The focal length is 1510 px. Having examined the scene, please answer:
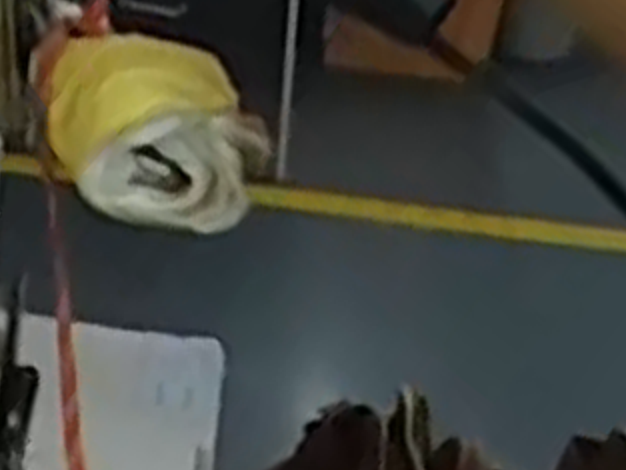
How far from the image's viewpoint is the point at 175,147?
287 mm

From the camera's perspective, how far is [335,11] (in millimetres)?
403

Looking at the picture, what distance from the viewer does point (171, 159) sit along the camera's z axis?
289 mm

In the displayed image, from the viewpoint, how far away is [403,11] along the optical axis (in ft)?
1.27

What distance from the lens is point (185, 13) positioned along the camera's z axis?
43.1cm

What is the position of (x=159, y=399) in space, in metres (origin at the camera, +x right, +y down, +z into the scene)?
(-0.074, 0.080, 0.729)

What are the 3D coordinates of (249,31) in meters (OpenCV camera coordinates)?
(-0.018, -0.056, 0.421)

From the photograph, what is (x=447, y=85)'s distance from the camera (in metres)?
0.41

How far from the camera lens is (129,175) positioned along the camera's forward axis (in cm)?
28.9

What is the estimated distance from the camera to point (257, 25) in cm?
41.7

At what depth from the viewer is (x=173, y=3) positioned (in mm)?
431

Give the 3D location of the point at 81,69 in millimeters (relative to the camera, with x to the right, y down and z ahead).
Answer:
(-47, -34, 304)
